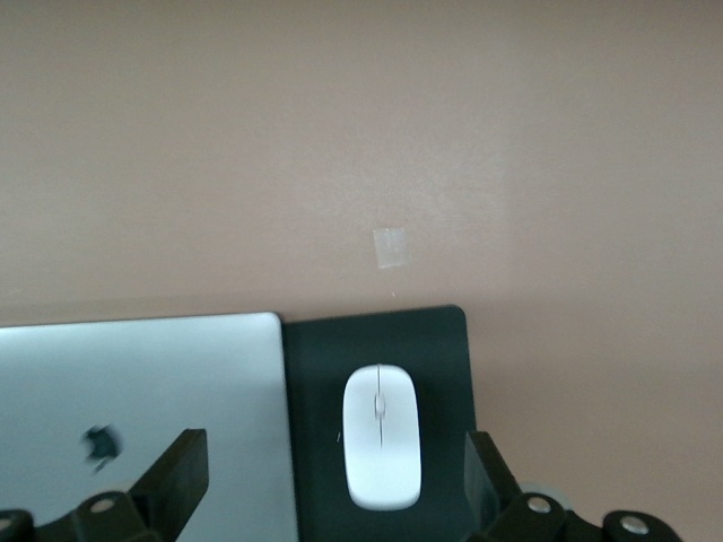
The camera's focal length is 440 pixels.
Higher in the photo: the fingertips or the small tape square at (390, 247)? the small tape square at (390, 247)
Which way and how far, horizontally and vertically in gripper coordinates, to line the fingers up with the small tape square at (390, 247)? right 3.0 centimeters; up 6.8 centimeters
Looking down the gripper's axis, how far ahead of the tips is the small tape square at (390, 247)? 18.7 centimeters
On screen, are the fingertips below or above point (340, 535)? above
